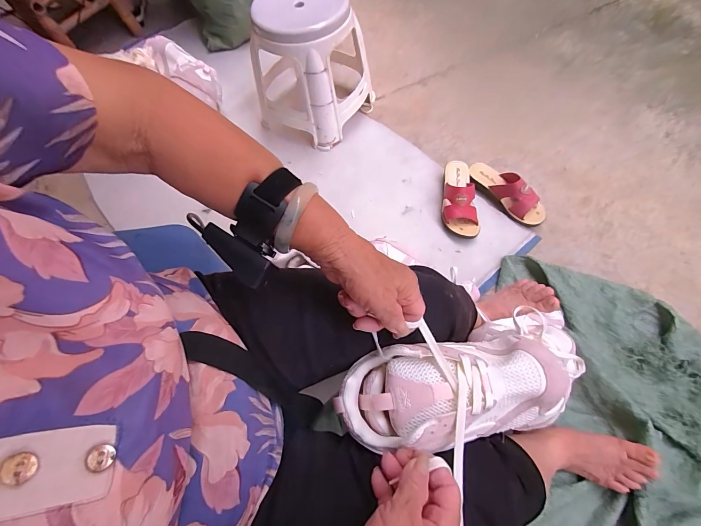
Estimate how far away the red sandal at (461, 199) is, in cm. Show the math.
Edges: (453, 160), (462, 236)
Real size: about 19.7 cm
Size in the image = sqrt((462 - 453)^2 + (236 - 160)^2) = 77 px
Focal length: about 330 px
Depth = focal length * real size / size in the image = 330 * 19.7 / 77 = 84.4 cm
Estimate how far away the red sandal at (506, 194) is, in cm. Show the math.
Edges: (477, 162), (541, 224)
Real size: about 22.8 cm
Size in the image = sqrt((541 - 477)^2 + (224 - 162)^2) = 89 px
Depth = focal length * real size / size in the image = 330 * 22.8 / 89 = 84.5 cm
